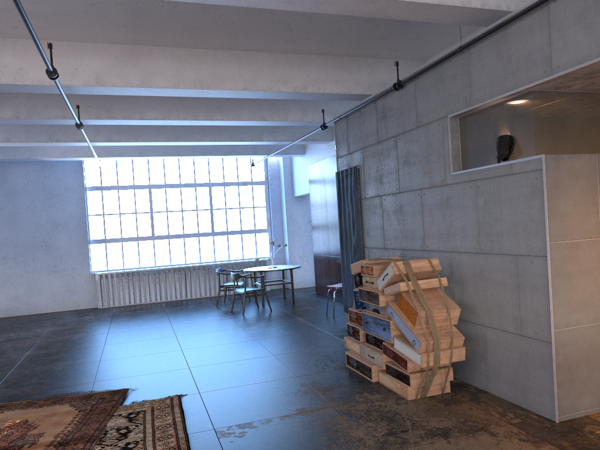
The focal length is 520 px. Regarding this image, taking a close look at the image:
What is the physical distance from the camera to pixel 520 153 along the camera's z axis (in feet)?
14.8

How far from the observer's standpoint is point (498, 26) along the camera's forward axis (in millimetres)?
4341

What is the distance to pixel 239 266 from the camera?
1379 centimetres

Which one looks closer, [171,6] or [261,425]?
[261,425]

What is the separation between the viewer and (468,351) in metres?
5.22

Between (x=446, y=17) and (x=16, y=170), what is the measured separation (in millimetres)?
11273

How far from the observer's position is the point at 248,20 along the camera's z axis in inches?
223

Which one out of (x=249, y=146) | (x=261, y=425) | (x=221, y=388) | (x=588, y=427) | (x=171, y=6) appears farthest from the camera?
(x=249, y=146)

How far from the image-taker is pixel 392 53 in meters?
7.06

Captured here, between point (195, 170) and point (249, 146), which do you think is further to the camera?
point (195, 170)

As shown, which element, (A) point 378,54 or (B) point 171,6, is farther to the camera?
(A) point 378,54

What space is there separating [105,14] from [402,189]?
3.74 metres

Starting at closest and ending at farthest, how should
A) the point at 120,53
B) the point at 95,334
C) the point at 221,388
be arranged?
the point at 221,388
the point at 120,53
the point at 95,334

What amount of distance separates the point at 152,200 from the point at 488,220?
1044 centimetres

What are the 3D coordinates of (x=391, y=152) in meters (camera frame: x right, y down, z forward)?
(0.87, -1.04, 6.47)

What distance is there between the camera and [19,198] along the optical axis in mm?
12239

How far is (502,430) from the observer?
4.06m

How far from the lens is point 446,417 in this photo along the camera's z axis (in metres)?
4.40

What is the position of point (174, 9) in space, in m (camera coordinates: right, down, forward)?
(-1.50, -2.30, 5.24)

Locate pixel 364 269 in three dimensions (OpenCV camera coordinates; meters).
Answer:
(0.45, 0.36, 5.59)

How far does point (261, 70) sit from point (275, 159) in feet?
25.2

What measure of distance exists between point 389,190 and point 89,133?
6.02 m

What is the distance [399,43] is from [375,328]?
3.69 m
